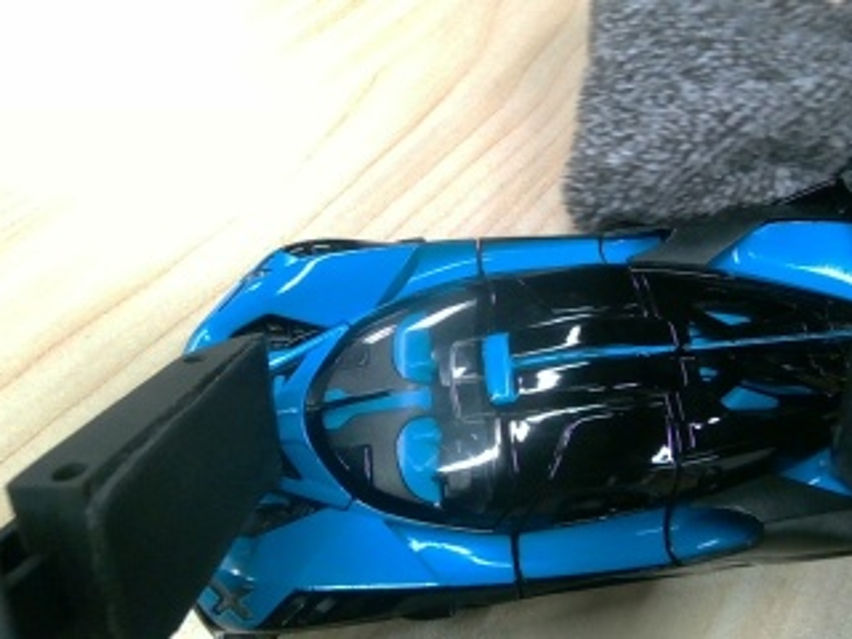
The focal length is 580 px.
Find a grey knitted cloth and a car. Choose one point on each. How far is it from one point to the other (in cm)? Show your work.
Grey knitted cloth: pixel (738, 94), depth ≈ 11.3 cm
Car: pixel (557, 398), depth ≈ 8.5 cm
Offset across the image ≈ 6.8 cm
Depth offset = 11.3 - 8.5 = 2.8 cm
Straight-line distance = √(offset across the image² + depth offset²) = √(6.8² + 2.8²) = 7.4 cm
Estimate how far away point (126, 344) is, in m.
0.123
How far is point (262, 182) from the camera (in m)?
0.146
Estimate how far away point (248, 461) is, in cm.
7.5
